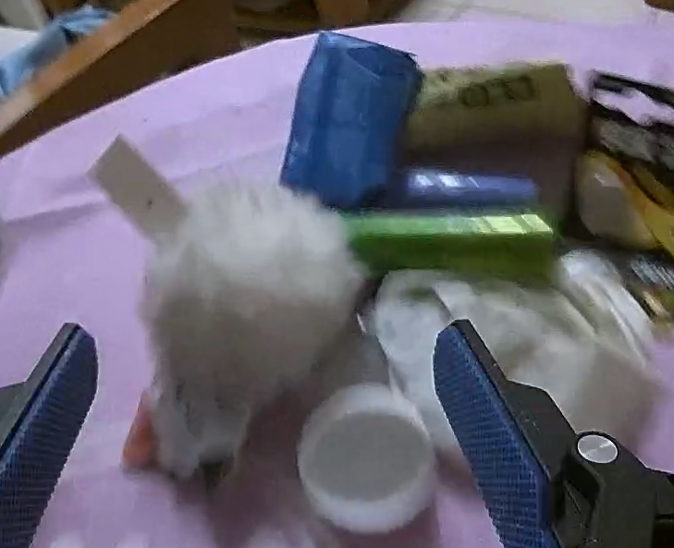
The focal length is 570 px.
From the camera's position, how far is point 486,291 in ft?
0.609

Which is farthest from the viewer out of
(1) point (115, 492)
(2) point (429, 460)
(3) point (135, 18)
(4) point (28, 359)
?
(3) point (135, 18)

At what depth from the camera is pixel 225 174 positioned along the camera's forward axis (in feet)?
0.952

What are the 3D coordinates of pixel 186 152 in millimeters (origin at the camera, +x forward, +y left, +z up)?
(306, 84, 67)

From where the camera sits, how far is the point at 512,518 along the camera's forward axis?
0.274 feet

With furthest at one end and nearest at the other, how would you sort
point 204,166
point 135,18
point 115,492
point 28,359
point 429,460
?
point 135,18 → point 204,166 → point 28,359 → point 115,492 → point 429,460

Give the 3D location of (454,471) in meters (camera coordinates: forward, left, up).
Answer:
(0.178, -0.039, -0.065)

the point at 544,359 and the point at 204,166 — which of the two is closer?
the point at 544,359

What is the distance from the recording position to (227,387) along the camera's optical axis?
17.8cm

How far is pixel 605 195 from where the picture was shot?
222mm

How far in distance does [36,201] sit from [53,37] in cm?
77.3

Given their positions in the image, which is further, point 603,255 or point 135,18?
point 135,18

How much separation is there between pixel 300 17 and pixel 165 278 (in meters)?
1.764

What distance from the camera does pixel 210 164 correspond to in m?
0.297

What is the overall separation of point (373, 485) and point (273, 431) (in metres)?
0.050

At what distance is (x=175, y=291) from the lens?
0.578 ft

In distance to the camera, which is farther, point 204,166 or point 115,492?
point 204,166

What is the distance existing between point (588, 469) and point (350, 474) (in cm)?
10.0

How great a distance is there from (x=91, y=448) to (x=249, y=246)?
0.361 ft

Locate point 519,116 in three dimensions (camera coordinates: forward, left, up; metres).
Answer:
(0.237, -0.081, 0.066)

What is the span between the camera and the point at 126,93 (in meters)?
0.840

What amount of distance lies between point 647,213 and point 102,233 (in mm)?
262

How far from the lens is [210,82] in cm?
34.7
